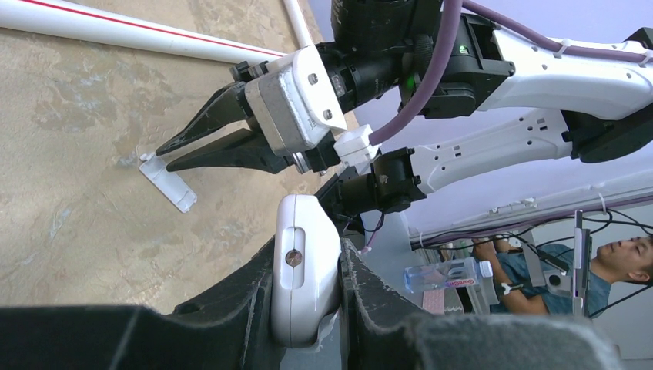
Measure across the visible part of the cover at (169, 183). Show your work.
True size ≈ 6.1 cm
Endpoints: (141, 155), (191, 205)
Size in pixels = √((191 − 141)² + (205 − 155)²) = 71 px
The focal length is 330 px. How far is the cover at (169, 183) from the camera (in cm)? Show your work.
Distance = focal length × true size ÷ size in pixels = 330 × 6.1 ÷ 71 = 28.4 cm
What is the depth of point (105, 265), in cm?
23.4
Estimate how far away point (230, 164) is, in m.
0.256
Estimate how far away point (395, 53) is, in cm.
25.7
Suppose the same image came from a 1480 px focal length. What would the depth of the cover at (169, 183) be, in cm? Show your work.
Distance = focal length × true size ÷ size in pixels = 1480 × 6.1 ÷ 71 = 127.2 cm
